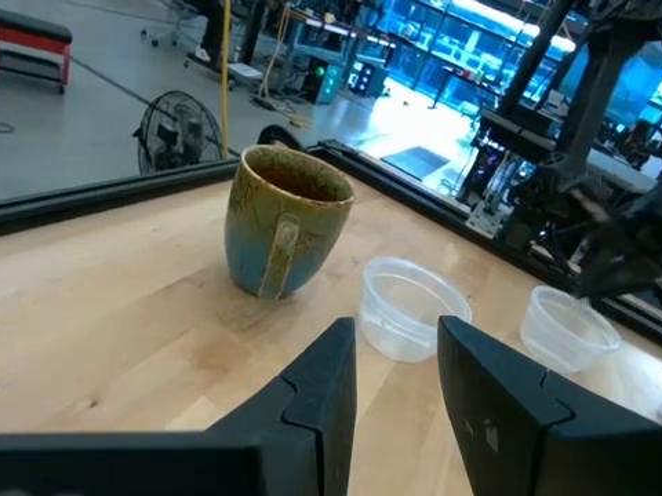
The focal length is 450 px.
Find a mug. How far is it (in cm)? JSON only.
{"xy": [295, 233], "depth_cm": 31.7}
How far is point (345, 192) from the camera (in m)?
0.389
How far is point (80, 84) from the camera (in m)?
2.812
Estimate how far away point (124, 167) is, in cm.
215.0
